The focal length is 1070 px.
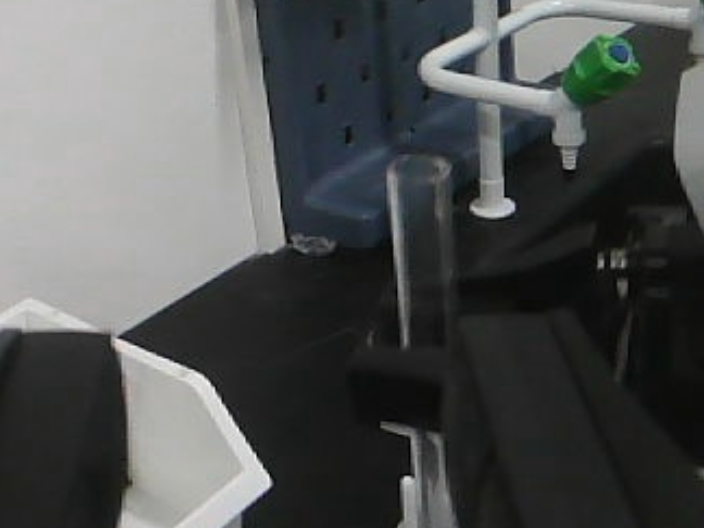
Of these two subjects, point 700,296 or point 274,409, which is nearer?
point 700,296

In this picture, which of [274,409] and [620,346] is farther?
[274,409]

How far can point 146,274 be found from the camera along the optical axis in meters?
0.963

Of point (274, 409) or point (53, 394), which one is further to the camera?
point (274, 409)

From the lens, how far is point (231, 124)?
39.29 inches

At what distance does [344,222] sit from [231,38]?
205 mm

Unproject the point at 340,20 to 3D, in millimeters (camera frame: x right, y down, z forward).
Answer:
(-10, -239, 1038)

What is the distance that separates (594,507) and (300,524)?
25.75 inches

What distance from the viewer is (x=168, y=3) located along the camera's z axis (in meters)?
0.899

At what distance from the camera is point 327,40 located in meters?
1.030

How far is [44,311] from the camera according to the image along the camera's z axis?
2.560 ft

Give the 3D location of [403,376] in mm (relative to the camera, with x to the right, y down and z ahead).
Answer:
(16, 35, 350)

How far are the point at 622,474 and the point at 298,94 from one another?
0.935 m

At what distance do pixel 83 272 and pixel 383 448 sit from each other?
0.977ft

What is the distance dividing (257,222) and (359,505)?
0.383 metres

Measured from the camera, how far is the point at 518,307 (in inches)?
14.67

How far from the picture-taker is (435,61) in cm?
94.8

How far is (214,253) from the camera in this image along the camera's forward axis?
102.6 centimetres

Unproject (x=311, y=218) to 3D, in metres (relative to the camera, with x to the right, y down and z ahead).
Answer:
(-0.038, -0.043, 1.045)

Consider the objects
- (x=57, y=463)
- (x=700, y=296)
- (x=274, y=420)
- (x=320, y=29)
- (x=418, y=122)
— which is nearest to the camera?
(x=57, y=463)

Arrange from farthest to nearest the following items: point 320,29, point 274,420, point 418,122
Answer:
point 418,122 > point 320,29 > point 274,420

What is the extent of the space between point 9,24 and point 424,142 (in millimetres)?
508

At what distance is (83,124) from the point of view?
863 millimetres
